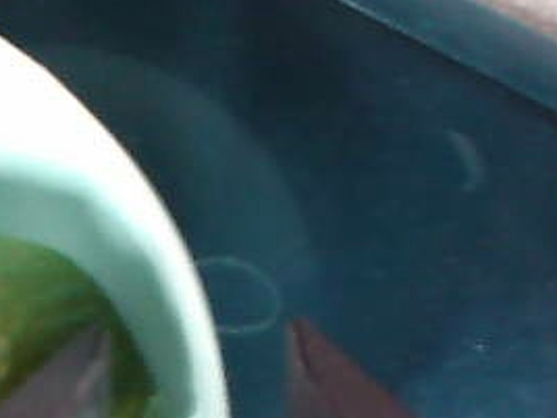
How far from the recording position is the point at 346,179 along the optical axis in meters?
0.155

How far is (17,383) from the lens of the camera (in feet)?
0.395

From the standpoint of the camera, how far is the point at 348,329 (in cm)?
15.7

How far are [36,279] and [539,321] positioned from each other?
3.10 inches

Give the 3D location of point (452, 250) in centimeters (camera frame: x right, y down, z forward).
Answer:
(2.8, 0.6, 15.4)

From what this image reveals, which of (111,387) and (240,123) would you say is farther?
(240,123)

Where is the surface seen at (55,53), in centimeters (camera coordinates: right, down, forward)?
(-3.9, -2.7, 15.9)

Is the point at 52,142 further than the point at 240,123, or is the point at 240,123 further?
the point at 240,123

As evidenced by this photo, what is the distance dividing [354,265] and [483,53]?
0.130 ft

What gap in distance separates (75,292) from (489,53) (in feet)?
0.241

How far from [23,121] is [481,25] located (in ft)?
0.240

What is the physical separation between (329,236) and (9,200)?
0.053 metres

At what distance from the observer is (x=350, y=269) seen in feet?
0.513

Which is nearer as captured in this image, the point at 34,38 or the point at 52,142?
the point at 52,142

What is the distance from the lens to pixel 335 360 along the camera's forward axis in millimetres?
110

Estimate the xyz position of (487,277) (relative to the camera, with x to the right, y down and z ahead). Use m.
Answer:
(0.033, 0.011, 0.154)

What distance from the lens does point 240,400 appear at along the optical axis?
0.525 feet

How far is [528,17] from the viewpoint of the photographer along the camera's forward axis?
0.498 feet

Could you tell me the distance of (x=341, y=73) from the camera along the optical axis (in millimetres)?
154

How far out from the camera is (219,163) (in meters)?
0.157

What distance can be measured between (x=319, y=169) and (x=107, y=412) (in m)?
0.056
